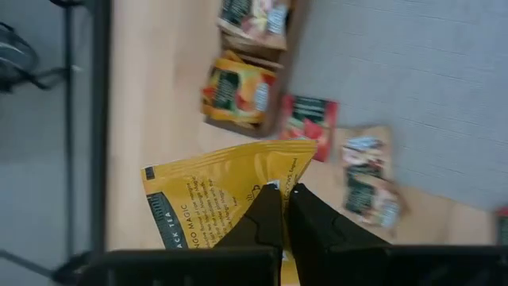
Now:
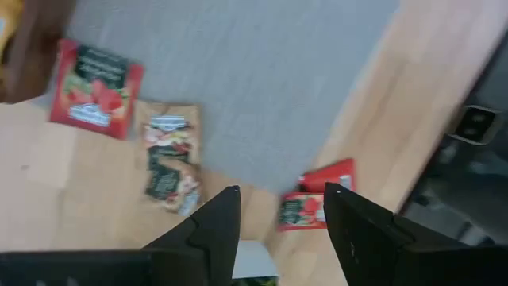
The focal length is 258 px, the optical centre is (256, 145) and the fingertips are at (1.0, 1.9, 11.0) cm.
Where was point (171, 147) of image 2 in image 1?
[365, 164]
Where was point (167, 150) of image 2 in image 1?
[362, 167]
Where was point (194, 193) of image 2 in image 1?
[392, 207]
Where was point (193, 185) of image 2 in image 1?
[390, 200]
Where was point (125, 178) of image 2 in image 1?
[326, 194]
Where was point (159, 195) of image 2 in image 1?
[356, 209]
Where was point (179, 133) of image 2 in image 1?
[373, 152]
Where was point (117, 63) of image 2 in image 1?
[319, 103]
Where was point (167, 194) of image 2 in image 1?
[365, 208]
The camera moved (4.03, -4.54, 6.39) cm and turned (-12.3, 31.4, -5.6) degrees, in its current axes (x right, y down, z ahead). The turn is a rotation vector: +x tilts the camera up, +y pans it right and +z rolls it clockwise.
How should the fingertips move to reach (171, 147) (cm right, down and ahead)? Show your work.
Match in image 1: (365, 164)
Lens distortion: small
With the camera's turn undone = (365, 164) rotated by (12.3, -31.4, 5.6) degrees = (218, 111)
Parallax in x = 218 - 171 = 47 px
Pixels from centre = 218 - 256 = -38 px
Depth = (focal length * move right - pixels from centre * move ahead) / parallax = (258 * 4.03 - (-38) * 6.39) / 47 = (1039.74 - (-242.82)) / 47 = 1282.56 / 47 = 27.3 cm
Right of the camera = (x - centre x) * depth / focal length = (171 - 256) * 27.3 / 258 = -9.0 cm
Down from the camera = (y - centre y) * depth / focal length = (147 - 145) * 27.3 / 258 = 0.2 cm
Offset = (right, down, depth) - fingertips = (-9.0, 0.2, 27.3) - (1.0, 1.9, 11.0) = (-10.0, -1.7, 16.3) cm
Between the fingers? no
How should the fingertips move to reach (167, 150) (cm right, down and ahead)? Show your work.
Match in image 1: (362, 167)
Lens distortion: small
With the camera's turn undone = (362, 167) rotated by (12.3, -31.4, 5.6) degrees = (215, 113)
Parallax in x = 215 - 167 = 48 px
Pixels from centre = 215 - 256 = -41 px
Depth = (focal length * move right - pixels from centre * move ahead) / parallax = (258 * 4.03 - (-41) * 6.39) / 48 = (1039.74 - (-261.99)) / 48 = 1301.73 / 48 = 27.1 cm
Right of the camera = (x - centre x) * depth / focal length = (167 - 256) * 27.1 / 258 = -9.3 cm
Down from the camera = (y - centre y) * depth / focal length = (150 - 145) * 27.1 / 258 = 0.5 cm
Offset = (right, down, depth) - fingertips = (-9.3, 0.5, 27.1) - (1.0, 1.9, 11.0) = (-10.3, -1.4, 16.1) cm
Between the fingers? no
